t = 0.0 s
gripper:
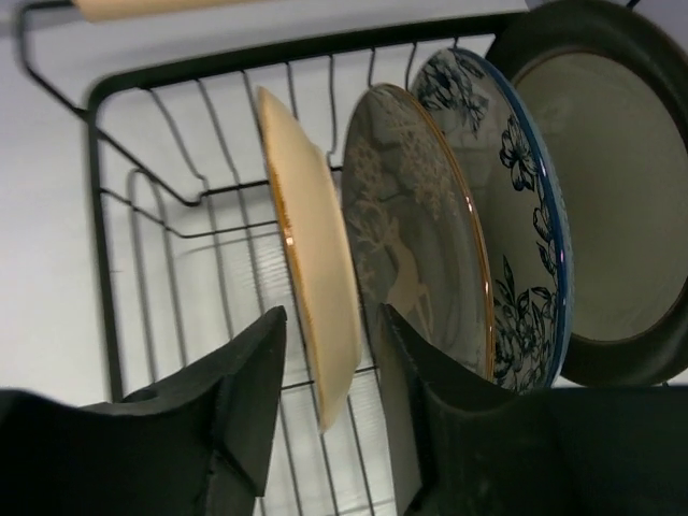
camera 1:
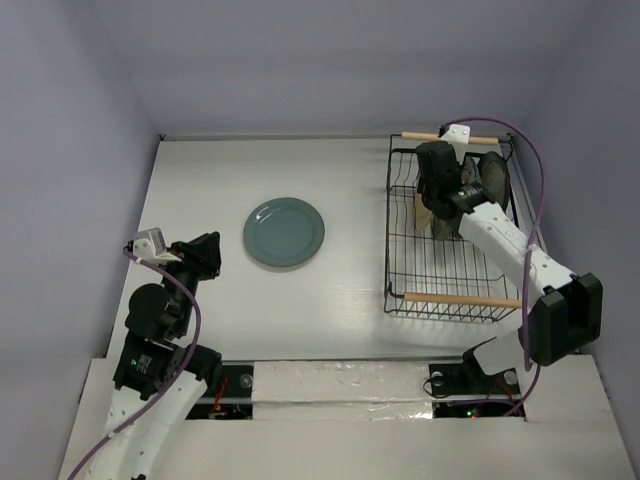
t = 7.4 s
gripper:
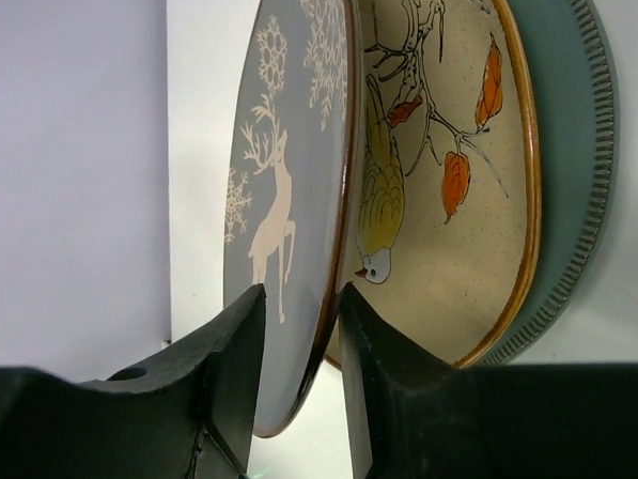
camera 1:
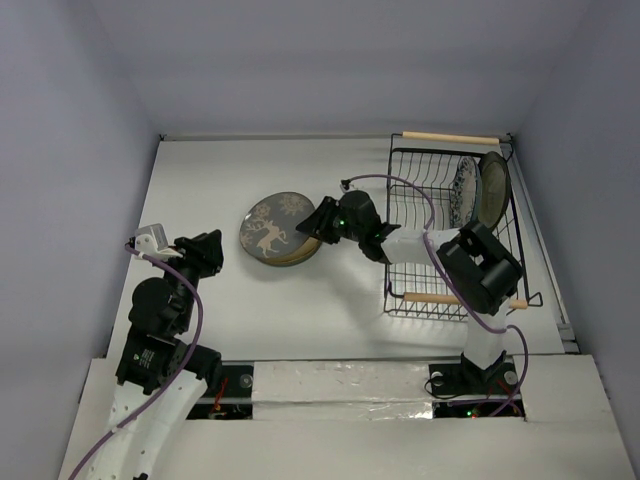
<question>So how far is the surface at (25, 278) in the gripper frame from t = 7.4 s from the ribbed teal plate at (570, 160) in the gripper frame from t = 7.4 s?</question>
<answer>That's roughly 0.610 metres.</answer>
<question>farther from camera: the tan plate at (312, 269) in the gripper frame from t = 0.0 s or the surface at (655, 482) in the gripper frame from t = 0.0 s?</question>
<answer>My answer is the tan plate at (312, 269) in the gripper frame from t = 0.0 s.</answer>
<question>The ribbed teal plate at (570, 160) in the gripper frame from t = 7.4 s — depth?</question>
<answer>The ribbed teal plate at (570, 160) in the gripper frame from t = 7.4 s sits about 0.132 metres away.</answer>
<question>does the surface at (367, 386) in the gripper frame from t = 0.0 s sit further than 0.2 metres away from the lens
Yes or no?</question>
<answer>yes</answer>
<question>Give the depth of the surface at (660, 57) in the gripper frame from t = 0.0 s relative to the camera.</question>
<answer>Around 0.171 metres.</answer>
